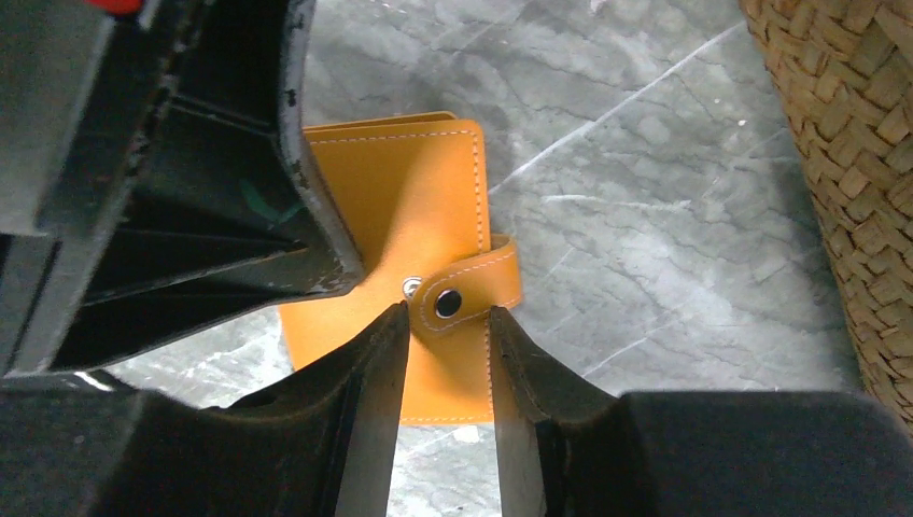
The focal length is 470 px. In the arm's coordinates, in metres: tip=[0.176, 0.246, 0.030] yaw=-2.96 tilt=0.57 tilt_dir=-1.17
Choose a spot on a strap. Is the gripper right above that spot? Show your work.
Strap: pixel (483, 277)
Where the gripper would land: (446, 315)
Offset right in the picture ≈ 0.011 m
Offset up in the picture ≈ 0.012 m
Picture right, in the arm's axes = (cos(yaw), sin(yaw)) = (cos(-2.96), sin(-2.96)) = (-0.984, -0.181)
Picture up, in the arm's axes = (-sin(yaw), cos(yaw)) = (0.181, -0.984)
Move = offset right × picture right + offset up × picture up = 0.011 × (-0.984, -0.181) + 0.012 × (0.181, -0.984) = (-0.009, -0.014) m
Target = tip + move = (0.176, 0.246) + (-0.009, -0.014) = (0.167, 0.232) m
Distance to move = √((-0.009)² + (-0.014)²) = 0.017 m
Lined up (within 0.02 m)? 0.017 < 0.02, so yes
